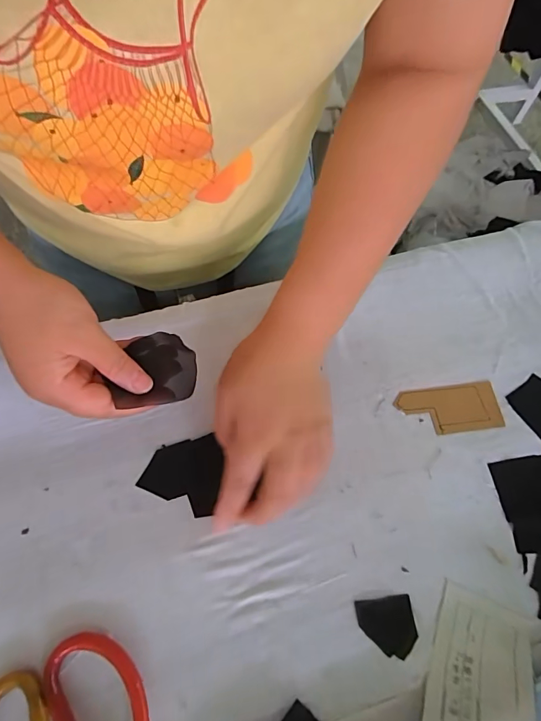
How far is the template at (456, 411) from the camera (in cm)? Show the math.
Opposite edges: (394, 407), (494, 393)
Real span ≈ 8.4 cm
Span in pixels = sqrt((494 - 394)^2 + (407 - 393)^2) = 101 px
Focal length ≈ 410 px
Distance from the camera = focal length * real span / span in pixels = 410 * 8.4 / 101 = 34.1 cm
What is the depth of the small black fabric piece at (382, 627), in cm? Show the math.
Opposite edges: (402, 594), (402, 660)
Real span ≈ 4.4 cm
Span in pixels = 660 - 594 = 66 px
Distance from the camera = focal length * real span / span in pixels = 410 * 4.4 / 66 = 27.3 cm
